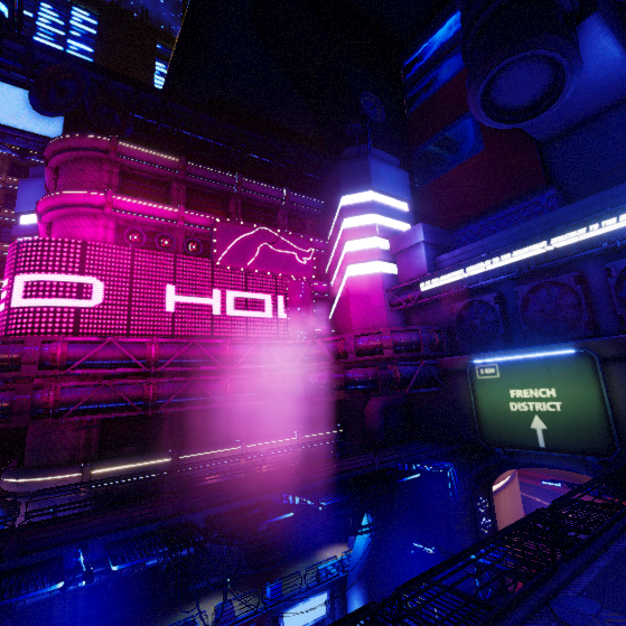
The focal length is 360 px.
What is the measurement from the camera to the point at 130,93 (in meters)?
35.2

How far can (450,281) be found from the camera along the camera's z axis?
2736 cm

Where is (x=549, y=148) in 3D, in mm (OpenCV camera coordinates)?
(20813, -14504, 29931)

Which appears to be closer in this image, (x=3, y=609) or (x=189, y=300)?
(x=3, y=609)

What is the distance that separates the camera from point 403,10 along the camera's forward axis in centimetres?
4815

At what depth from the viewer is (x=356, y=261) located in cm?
3455

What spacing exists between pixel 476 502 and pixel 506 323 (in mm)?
13726

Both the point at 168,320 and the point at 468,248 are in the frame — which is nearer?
the point at 168,320

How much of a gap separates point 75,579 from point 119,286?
1697 cm

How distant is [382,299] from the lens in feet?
109

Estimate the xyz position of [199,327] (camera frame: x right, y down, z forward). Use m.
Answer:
(-8.51, 1.04, 27.72)

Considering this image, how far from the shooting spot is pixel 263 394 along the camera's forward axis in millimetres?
27063

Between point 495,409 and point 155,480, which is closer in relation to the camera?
point 495,409

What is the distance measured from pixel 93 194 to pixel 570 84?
31237mm

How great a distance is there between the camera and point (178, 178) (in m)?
30.8

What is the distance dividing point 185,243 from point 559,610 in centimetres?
2949

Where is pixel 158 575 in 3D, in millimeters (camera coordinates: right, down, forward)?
(-10062, 17137, 24795)

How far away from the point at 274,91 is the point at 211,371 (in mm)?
54322

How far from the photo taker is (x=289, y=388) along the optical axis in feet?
82.7

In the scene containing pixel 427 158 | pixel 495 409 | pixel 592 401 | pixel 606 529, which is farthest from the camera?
pixel 427 158

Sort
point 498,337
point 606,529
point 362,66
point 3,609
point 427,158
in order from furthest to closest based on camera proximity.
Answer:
point 362,66
point 427,158
point 498,337
point 3,609
point 606,529

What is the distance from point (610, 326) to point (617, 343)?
374 cm

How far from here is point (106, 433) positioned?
25.0 m
